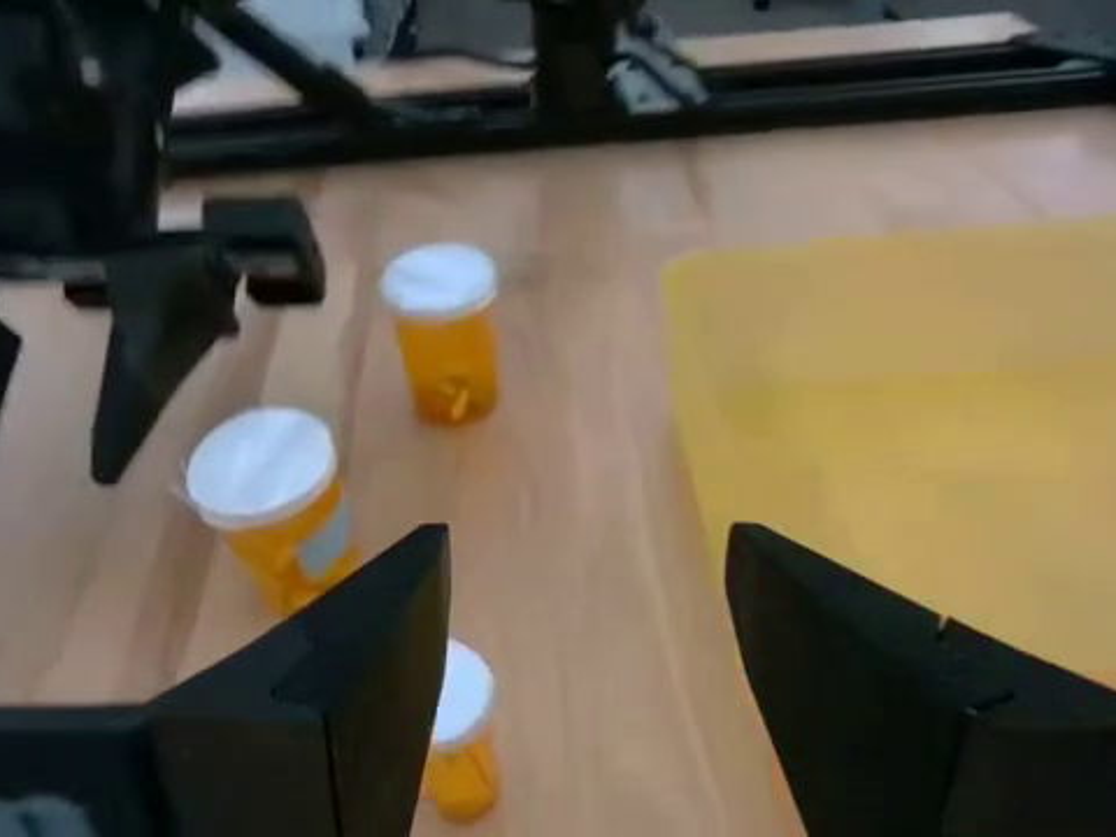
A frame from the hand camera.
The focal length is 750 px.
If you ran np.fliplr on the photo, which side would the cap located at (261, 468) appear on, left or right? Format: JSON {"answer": "right"}
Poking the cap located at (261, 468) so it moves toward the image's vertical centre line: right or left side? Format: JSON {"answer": "left"}
